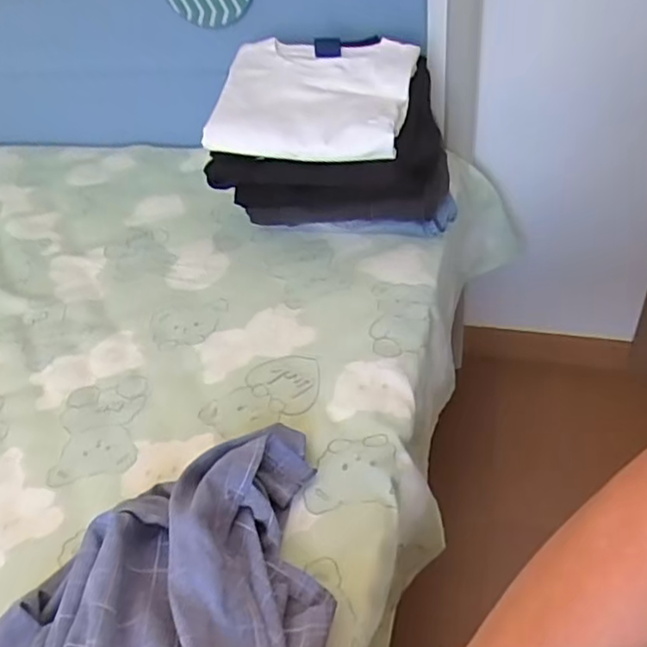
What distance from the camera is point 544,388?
152.7 cm

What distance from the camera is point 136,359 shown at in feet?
2.553

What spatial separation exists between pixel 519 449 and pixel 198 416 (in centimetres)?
119.3

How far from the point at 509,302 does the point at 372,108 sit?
1.905 ft

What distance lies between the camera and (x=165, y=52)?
3.884 feet

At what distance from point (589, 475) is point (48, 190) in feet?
4.797

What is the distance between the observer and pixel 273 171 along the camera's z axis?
0.859 metres

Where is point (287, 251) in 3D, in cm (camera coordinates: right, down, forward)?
(-5.3, -10.6, 91.5)

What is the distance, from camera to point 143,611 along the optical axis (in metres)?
0.480

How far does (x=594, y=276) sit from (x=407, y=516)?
838mm

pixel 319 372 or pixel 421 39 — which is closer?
pixel 319 372

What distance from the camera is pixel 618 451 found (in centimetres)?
159.6

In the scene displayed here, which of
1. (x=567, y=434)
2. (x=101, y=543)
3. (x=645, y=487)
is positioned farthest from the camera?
(x=567, y=434)

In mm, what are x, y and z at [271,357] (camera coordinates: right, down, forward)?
(-62, 41, 747)

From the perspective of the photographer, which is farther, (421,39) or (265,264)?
(421,39)

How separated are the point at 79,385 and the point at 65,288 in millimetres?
214

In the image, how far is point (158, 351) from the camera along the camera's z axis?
2.567 feet

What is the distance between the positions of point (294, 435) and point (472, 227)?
65.5 cm

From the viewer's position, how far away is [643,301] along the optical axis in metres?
1.328

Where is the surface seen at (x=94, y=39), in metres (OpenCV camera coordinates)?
(-0.453, -0.562, 1.236)

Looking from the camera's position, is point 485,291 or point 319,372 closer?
point 319,372

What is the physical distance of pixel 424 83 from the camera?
919 millimetres

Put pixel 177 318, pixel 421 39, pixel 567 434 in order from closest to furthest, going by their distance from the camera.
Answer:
pixel 177 318, pixel 421 39, pixel 567 434
